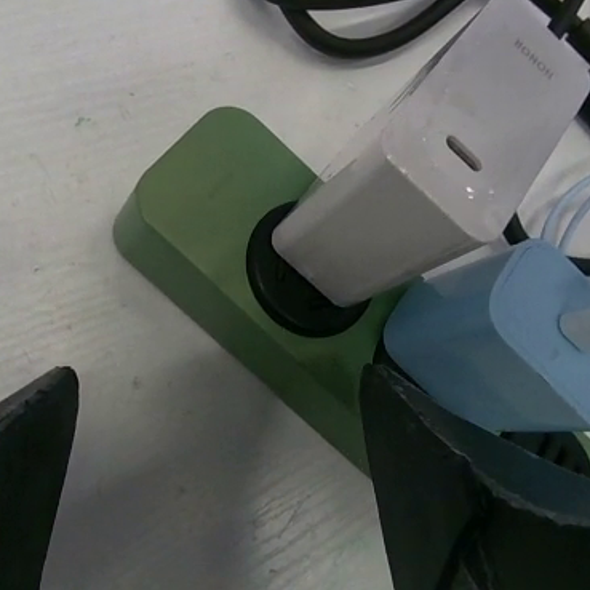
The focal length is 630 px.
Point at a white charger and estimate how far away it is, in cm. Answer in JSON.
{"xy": [427, 186], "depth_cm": 10.8}
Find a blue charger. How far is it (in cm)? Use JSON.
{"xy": [474, 333], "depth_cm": 13.2}
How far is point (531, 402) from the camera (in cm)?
13.3
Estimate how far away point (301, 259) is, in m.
0.151
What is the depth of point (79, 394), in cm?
16.3
